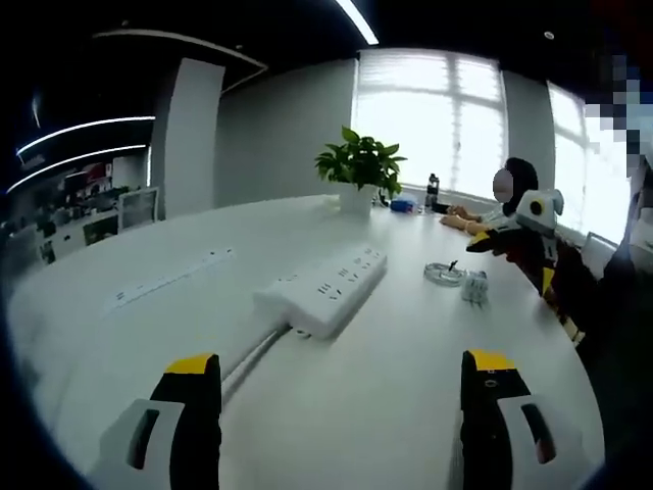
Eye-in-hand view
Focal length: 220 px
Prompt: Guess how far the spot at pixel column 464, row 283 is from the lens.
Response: Roughly 26.7 cm.

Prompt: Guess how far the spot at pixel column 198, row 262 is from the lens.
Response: Roughly 32.0 cm.

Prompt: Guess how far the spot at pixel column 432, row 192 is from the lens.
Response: Roughly 117.7 cm.

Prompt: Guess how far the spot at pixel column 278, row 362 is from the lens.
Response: Roughly 15.5 cm.

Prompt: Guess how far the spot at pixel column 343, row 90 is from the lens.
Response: Roughly 201.1 cm.

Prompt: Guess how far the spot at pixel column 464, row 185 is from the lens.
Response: Roughly 190.7 cm.

